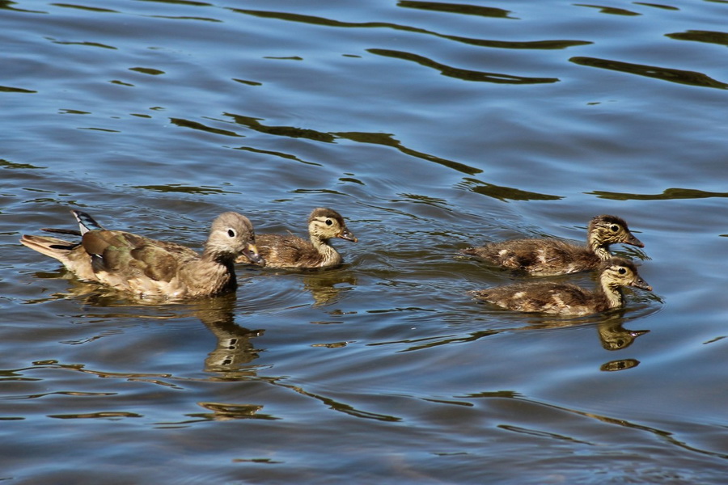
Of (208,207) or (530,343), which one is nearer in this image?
(530,343)

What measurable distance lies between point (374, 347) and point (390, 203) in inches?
168

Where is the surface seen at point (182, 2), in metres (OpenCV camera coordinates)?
(-3.47, -4.59, 20.41)

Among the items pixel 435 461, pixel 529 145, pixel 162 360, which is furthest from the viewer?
pixel 529 145

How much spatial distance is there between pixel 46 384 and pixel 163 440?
52.1 inches

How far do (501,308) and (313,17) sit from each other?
36.6 ft

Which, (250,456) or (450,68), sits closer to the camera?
(250,456)

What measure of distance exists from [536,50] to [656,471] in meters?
12.2

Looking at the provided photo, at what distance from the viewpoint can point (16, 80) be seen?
54.3 ft

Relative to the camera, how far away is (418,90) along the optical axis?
16672 millimetres

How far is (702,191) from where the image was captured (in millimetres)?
13352

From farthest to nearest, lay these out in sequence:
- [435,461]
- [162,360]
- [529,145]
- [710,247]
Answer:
[529,145] > [710,247] > [162,360] > [435,461]

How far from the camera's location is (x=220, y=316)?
9.99 metres

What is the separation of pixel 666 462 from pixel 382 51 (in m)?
12.1

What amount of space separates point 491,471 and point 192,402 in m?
2.25

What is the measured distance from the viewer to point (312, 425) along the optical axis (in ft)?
24.5

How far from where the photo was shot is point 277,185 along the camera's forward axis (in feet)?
43.9

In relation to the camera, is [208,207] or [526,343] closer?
[526,343]

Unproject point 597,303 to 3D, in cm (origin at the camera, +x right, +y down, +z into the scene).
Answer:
(222, 58, 1016)

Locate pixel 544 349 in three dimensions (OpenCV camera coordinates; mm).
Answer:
(1535, 910, 9055)

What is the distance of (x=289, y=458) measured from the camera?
706 cm

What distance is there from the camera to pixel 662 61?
57.8 feet

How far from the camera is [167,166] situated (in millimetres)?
13703
